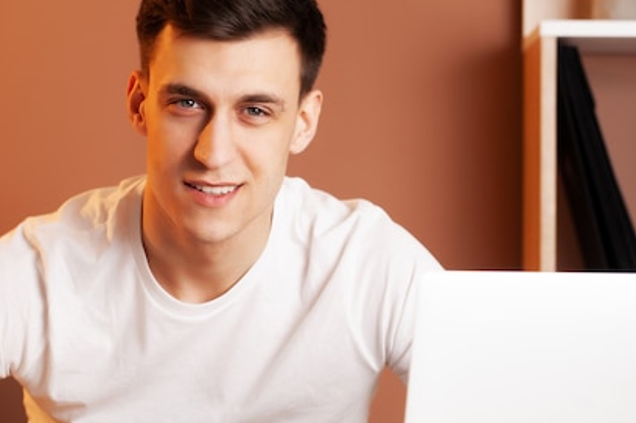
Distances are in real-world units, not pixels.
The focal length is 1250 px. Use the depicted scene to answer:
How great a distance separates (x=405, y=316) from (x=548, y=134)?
96 cm

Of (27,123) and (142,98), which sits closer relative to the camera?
(142,98)

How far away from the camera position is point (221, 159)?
5.79 feet

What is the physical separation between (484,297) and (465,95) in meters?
1.91

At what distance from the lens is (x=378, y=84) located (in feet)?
9.89

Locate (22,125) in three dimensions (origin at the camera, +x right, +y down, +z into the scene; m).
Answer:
(-0.71, -0.21, 3.01)

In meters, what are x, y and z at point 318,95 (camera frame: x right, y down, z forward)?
(0.00, -0.19, 2.05)

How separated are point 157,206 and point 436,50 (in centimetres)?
129

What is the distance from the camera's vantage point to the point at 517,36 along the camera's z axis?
3.01 m

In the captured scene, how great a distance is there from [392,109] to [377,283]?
1.12 m

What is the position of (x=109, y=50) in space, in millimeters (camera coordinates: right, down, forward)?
(-501, -387, 3017)

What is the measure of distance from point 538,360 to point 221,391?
821 mm

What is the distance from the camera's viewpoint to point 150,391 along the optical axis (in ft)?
6.14

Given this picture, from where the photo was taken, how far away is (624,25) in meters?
2.78

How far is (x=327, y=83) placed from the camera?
301 centimetres

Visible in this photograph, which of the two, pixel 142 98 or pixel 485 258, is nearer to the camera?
pixel 142 98

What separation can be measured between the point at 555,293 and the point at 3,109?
2.12 metres

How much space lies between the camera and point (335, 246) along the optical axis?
78.0 inches

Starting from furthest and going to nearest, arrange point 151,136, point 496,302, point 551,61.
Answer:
1. point 551,61
2. point 151,136
3. point 496,302

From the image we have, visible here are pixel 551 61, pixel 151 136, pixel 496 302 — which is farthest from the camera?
pixel 551 61

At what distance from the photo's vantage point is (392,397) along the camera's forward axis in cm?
299

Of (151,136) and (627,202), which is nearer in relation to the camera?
(151,136)

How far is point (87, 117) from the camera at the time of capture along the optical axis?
3010 millimetres
